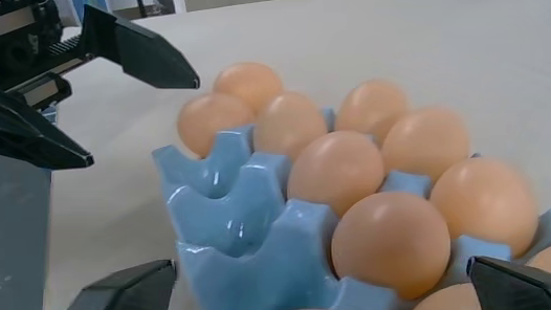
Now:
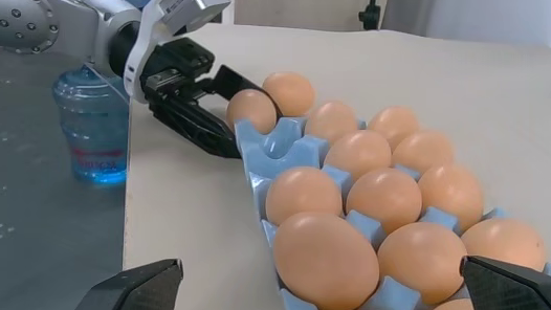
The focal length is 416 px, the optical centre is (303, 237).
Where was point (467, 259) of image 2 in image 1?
on the gripper
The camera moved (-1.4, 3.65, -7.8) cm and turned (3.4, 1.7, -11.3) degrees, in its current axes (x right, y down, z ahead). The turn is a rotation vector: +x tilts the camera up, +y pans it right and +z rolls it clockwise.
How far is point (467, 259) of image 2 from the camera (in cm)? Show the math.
Same point in image 1: it moves with the camera, so can't triangulate
Depth ~ 10.3 cm
